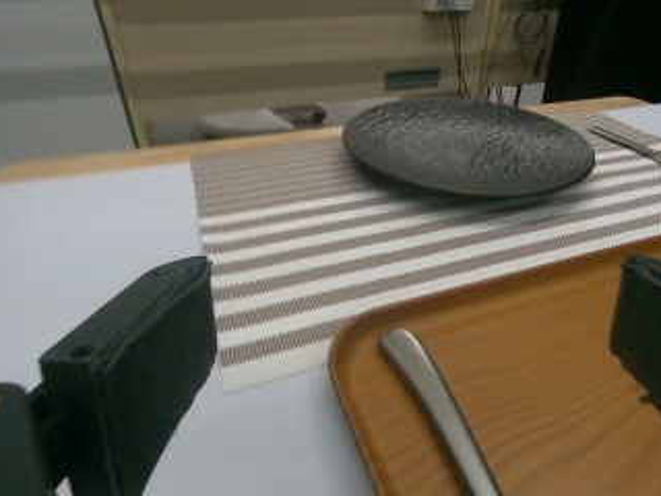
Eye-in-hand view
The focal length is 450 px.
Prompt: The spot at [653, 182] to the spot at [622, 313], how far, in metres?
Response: roughly 0.341 m

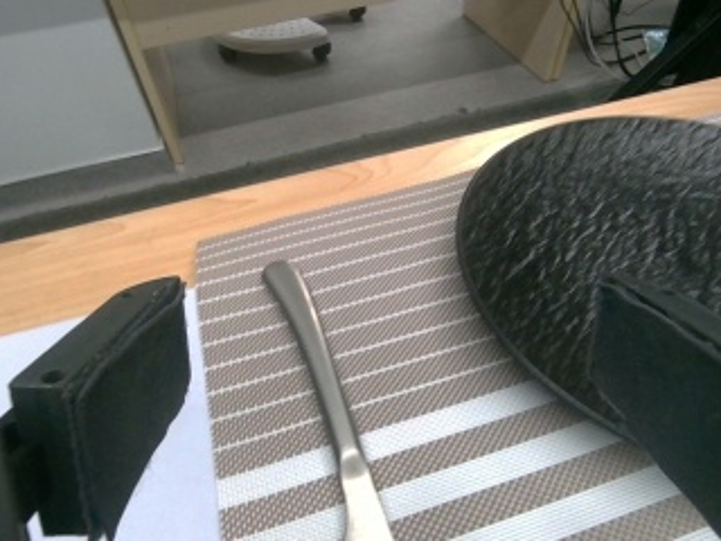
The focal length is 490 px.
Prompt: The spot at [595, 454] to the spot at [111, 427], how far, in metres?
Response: roughly 0.176 m

